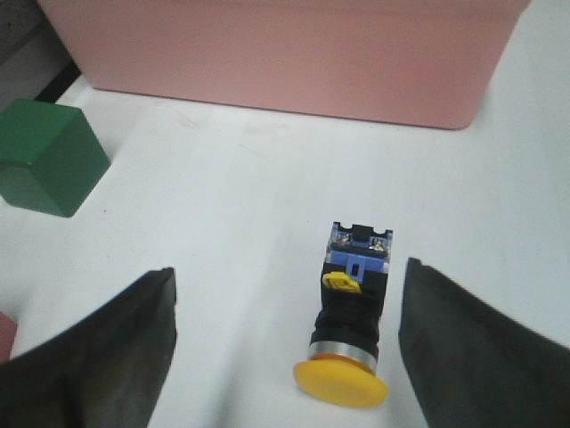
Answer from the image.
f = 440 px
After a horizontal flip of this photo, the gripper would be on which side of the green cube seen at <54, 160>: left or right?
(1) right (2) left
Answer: (2) left
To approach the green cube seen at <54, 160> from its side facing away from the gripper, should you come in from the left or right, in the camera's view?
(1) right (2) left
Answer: (2) left
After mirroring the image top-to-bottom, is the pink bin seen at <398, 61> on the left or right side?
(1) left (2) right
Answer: (2) right
